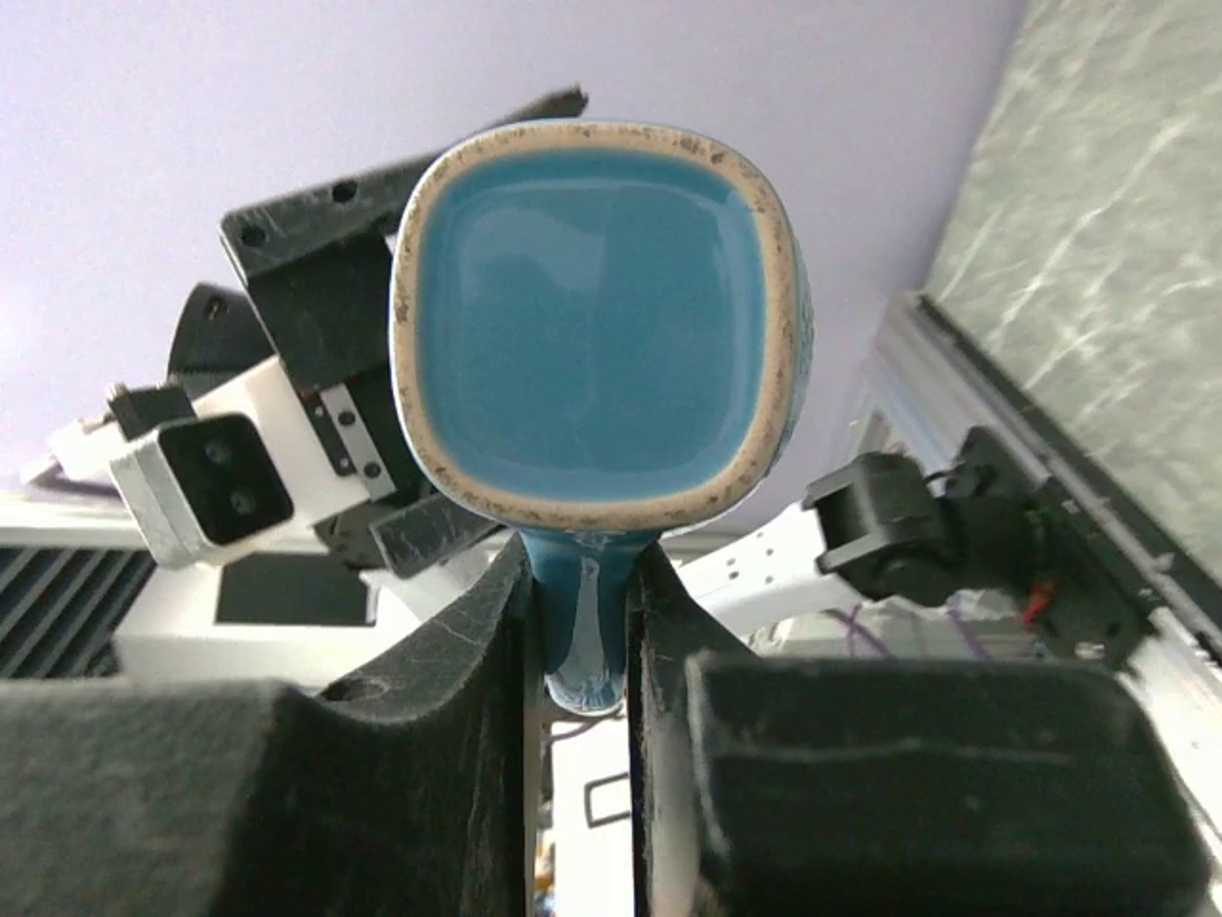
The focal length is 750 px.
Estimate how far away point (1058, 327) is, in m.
0.50
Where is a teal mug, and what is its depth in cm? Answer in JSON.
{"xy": [600, 300], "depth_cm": 9.3}
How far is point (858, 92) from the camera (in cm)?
60.5
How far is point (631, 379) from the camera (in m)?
0.09
